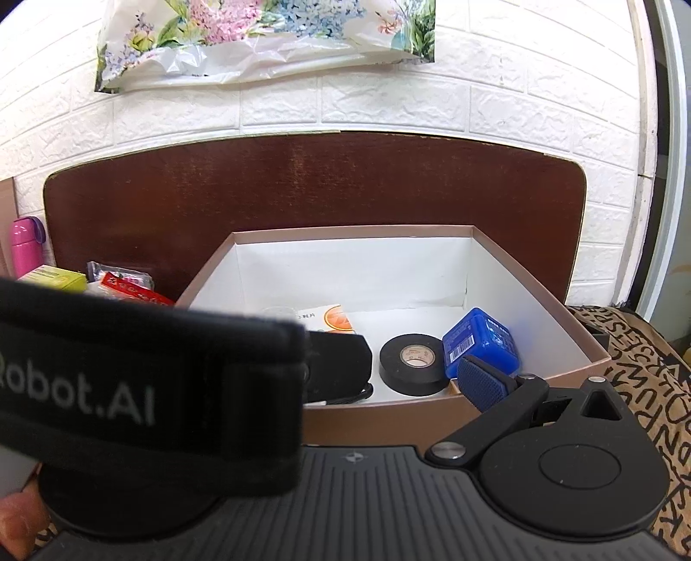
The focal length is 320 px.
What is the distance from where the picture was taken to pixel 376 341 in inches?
14.56

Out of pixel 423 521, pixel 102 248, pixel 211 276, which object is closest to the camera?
pixel 423 521

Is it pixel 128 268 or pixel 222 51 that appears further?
pixel 128 268

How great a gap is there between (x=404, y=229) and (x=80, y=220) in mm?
480

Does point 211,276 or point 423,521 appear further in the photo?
point 211,276

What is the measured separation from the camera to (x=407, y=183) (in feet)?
1.22

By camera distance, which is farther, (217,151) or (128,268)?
(128,268)

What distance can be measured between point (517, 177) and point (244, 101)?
0.36 meters

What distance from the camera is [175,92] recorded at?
1.064 feet

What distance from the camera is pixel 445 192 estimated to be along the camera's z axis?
1.236 feet

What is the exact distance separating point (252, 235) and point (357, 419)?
28.2 cm

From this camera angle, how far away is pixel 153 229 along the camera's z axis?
370 millimetres

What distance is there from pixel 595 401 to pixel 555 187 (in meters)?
0.40

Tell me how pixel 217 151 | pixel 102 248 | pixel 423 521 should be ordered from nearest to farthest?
pixel 423 521 < pixel 217 151 < pixel 102 248

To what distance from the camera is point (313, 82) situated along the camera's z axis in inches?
13.56

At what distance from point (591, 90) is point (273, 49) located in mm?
496

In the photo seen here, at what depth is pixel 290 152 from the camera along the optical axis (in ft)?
1.15

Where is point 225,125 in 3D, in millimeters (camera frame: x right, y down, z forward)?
(-165, -196, 354)

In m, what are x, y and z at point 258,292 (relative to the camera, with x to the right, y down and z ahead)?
(-0.122, 0.017, 0.399)

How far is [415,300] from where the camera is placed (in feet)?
1.39

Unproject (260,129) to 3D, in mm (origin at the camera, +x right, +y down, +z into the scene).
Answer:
(-118, -189, 362)

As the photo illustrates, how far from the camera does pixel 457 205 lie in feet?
1.26

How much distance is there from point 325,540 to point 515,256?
44.7 centimetres
